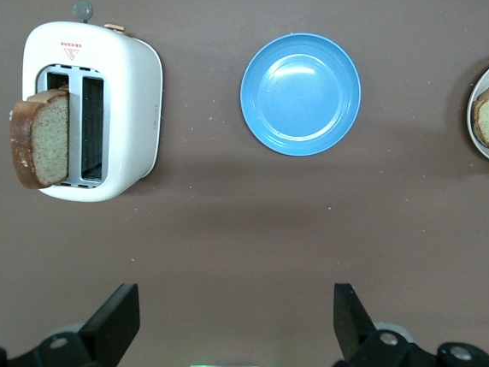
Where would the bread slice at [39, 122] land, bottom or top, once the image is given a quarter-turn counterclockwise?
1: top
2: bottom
2
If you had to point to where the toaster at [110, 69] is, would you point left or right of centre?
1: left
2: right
1
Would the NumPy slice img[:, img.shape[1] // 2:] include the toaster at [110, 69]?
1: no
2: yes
1
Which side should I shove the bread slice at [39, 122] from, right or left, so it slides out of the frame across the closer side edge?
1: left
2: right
2
